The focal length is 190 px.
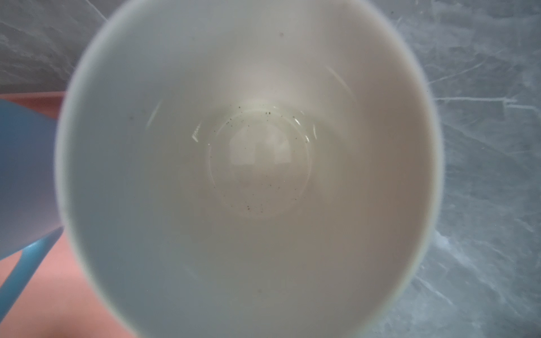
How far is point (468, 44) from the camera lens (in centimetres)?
12.8

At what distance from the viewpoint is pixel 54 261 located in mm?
134

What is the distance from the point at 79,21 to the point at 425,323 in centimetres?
31.5

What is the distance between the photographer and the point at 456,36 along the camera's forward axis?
127 millimetres

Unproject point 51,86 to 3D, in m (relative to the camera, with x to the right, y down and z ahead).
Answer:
(-0.147, -0.050, 0.131)

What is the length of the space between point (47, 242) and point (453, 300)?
0.268 meters

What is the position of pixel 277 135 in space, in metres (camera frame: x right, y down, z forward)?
(0.008, -0.017, 0.122)

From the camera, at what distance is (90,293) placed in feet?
0.444

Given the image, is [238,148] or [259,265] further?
[238,148]

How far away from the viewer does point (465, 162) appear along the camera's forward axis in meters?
0.132

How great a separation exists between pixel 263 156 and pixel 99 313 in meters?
0.158

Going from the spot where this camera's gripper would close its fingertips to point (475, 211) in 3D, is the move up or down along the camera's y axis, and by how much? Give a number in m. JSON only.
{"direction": "up", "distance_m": 0.019}

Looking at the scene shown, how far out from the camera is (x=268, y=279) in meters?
0.080

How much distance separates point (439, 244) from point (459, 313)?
51mm

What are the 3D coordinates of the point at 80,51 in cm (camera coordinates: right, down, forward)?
(-12.6, -7.2, 13.0)

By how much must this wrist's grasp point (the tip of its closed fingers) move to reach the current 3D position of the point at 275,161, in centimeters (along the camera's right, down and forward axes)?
(0.8, -5.2, 2.9)

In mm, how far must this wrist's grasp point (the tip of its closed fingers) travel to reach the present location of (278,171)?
55

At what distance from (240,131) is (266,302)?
0.086 metres

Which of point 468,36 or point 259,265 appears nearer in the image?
point 259,265

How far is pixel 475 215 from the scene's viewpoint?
13.3 centimetres

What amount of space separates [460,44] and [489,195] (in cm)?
10.0

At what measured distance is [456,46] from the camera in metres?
0.128

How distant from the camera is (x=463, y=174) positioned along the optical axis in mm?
132

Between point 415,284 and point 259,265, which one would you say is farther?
point 415,284

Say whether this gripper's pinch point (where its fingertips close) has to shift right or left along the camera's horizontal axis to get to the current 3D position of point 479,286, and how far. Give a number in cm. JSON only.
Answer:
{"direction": "right", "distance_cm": 15.6}
